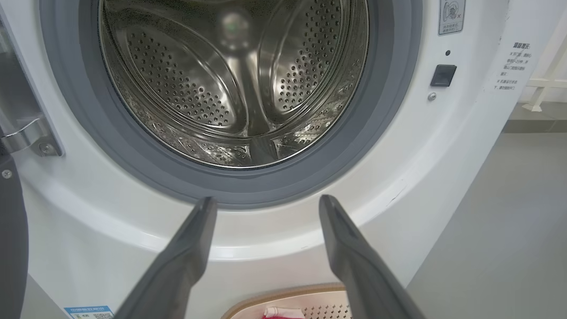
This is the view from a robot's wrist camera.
the spot at column 277, row 240 distance from the spot at column 3, row 123 (centimetres)	32
distance camera to the spot at column 484, row 22 (centimetres)	24
camera depth of the spot at column 412, row 235 (centimetres)	40
range the spot at column 385, row 117 to the spot at column 75, row 294 (centimetres)	48
depth order the spot at column 385, row 117 vs the spot at column 75, row 294 - farther	spot at column 75, row 294
spatial distance the spot at column 412, row 235 to the spot at column 439, row 317 (centimetres)	26
